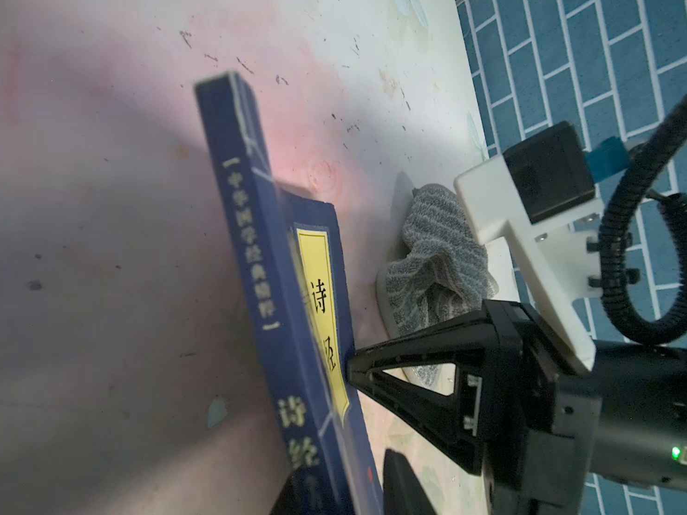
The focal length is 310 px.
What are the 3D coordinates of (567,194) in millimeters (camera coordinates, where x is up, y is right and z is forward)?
(21, 83, 115)

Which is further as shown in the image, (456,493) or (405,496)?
(456,493)

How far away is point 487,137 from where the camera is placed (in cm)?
57.3

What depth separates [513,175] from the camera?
12.0 centimetres

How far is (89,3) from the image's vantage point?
0.404 feet

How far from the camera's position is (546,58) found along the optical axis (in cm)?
50.8

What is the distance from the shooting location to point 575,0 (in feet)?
1.571

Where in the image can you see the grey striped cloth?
[434, 271]

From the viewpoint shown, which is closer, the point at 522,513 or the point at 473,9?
the point at 522,513

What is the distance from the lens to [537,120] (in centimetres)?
52.8

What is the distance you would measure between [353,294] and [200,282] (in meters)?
0.097

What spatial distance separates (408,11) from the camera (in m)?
0.354

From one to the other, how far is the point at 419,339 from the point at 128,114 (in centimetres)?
15.0

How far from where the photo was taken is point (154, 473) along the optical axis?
0.106 metres

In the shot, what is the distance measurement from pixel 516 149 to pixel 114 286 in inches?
6.07

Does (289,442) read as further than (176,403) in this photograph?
No

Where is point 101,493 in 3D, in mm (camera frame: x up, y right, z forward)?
(-70, -76, 95)

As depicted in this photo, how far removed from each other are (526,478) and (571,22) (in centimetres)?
61.8
